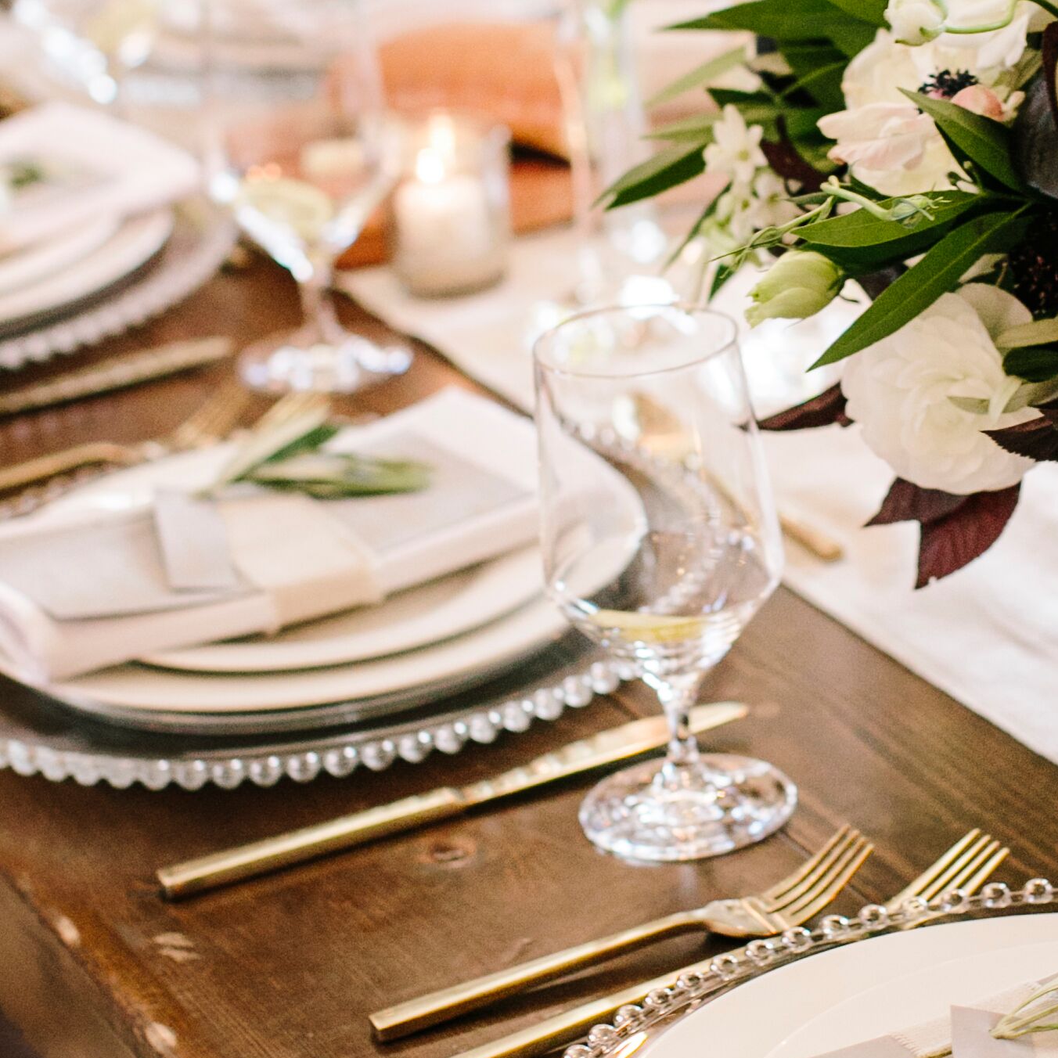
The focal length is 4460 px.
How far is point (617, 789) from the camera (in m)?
1.547
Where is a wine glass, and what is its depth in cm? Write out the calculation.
Location: (658, 548)
Endpoints: (630, 306), (697, 857)
Span in pixels = √((697 - 630)² + (857 - 306)²) = 555 px
True span ≈ 18.4 cm
Distance from the camera = focal length × true span / span in pixels = 4460 × 18.4 / 555 = 147.9 cm
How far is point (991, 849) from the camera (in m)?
1.492
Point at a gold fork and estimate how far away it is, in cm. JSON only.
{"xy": [602, 1011], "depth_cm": 139.2}
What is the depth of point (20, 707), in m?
1.633
